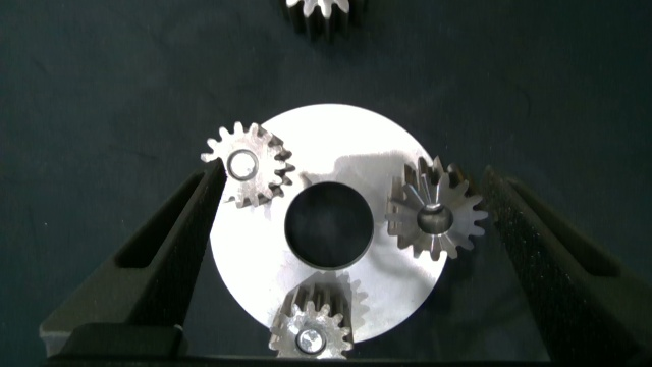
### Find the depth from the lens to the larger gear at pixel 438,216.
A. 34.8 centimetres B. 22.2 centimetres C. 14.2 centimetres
C.

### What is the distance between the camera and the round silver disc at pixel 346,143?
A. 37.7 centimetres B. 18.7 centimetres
B.

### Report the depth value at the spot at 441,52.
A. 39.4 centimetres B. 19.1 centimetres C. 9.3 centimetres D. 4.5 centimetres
B.

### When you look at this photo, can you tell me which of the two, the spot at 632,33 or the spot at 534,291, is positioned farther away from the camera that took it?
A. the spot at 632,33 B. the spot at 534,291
A.

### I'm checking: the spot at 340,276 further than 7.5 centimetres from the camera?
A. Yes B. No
A.

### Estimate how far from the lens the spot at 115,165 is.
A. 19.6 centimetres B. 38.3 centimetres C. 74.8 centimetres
A.

